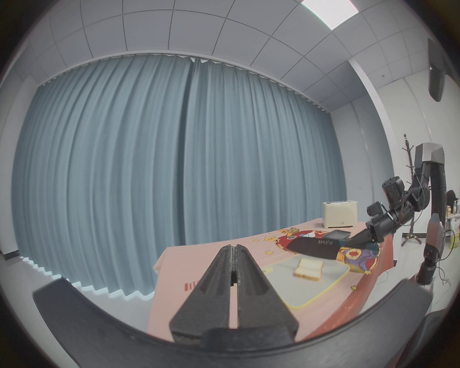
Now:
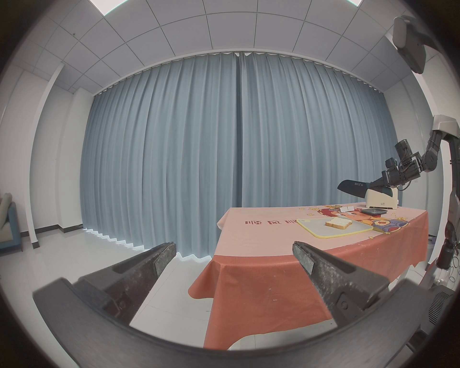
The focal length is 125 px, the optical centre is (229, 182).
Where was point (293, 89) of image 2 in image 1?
[245, 103]
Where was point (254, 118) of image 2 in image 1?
[199, 130]
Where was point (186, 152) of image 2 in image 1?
[117, 167]
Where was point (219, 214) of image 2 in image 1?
[158, 244]
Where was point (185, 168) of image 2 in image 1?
[115, 187]
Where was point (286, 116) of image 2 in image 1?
[235, 131]
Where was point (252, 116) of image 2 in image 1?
[198, 128]
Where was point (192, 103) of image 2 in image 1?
[131, 106]
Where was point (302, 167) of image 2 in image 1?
[251, 185]
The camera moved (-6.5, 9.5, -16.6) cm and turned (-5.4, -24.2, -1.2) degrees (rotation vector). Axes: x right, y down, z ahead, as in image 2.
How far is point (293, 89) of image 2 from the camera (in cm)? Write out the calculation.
Match in image 1: (245, 103)
Lens distortion: too large to triangulate
Depth: about 126.4 cm
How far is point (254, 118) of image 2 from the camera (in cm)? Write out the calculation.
Match in image 1: (199, 130)
Lens distortion: too large to triangulate
Depth: about 128.9 cm
